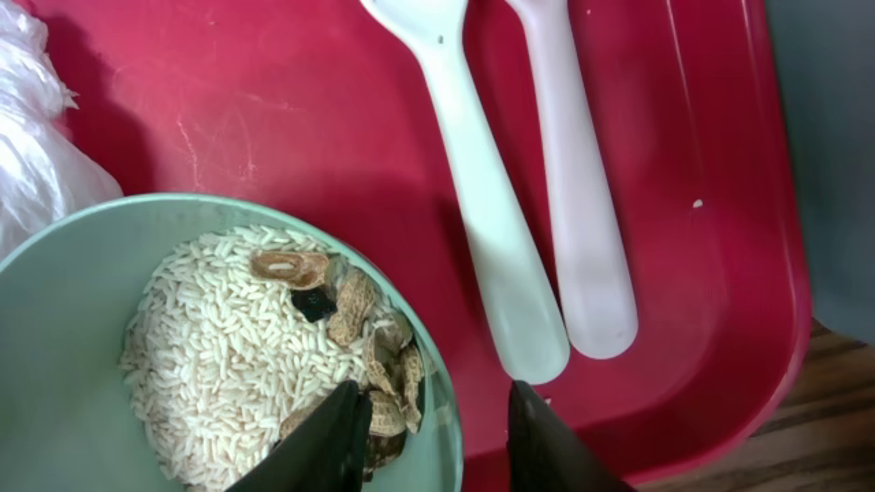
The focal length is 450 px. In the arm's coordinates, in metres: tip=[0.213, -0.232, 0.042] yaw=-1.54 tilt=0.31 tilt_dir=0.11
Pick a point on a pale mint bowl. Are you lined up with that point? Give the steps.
Pale mint bowl: pixel (82, 357)
Going straight down, the gripper lands at: (440, 328)
Offset right in the image ≈ -0.102 m
Offset up in the image ≈ -0.004 m
Image right, in the arm's axes = (cos(yaw), sin(yaw)) = (cos(-1.54), sin(-1.54)) = (0.031, -1.000)
Image up, in the arm's axes = (-sin(yaw), cos(yaw)) = (1.000, 0.031)
Move = offset right × image right + offset up × image up = -0.102 × (0.031, -1.000) + (-0.004) × (1.000, 0.031) = (-0.007, 0.102) m
New position = tip + move = (0.213, -0.232) + (-0.007, 0.102) = (0.206, -0.130) m
Distance to move = √((-0.007)² + 0.102²) = 0.102 m
Lined up (within 0.02 m)? 0.102 ≥ 0.02, so no
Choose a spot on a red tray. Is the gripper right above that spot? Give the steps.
Red tray: pixel (275, 110)
Going straight down, the gripper lands at: (440, 328)
Offset right in the image ≈ -0.050 m
Offset up in the image ≈ 0.069 m
Image right, in the arm's axes = (cos(yaw), sin(yaw)) = (cos(-1.54), sin(-1.54)) = (0.031, -1.000)
Image up, in the arm's axes = (-sin(yaw), cos(yaw)) = (1.000, 0.031)
Move = offset right × image right + offset up × image up = -0.050 × (0.031, -1.000) + 0.069 × (1.000, 0.031) = (0.067, 0.052) m
New position = tip + move = (0.213, -0.232) + (0.067, 0.052) = (0.280, -0.180) m
Distance to move = √(0.067² + 0.052²) = 0.085 m
Lined up (within 0.02 m)? 0.085 ≥ 0.02, so no
